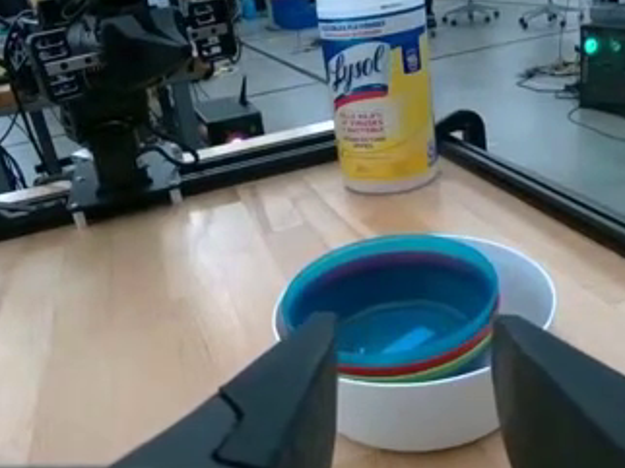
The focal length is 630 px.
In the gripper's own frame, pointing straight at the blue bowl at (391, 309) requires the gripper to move down.
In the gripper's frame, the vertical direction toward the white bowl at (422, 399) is down.
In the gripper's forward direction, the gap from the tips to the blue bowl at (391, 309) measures 26 cm.
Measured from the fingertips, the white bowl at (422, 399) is 20 cm away.
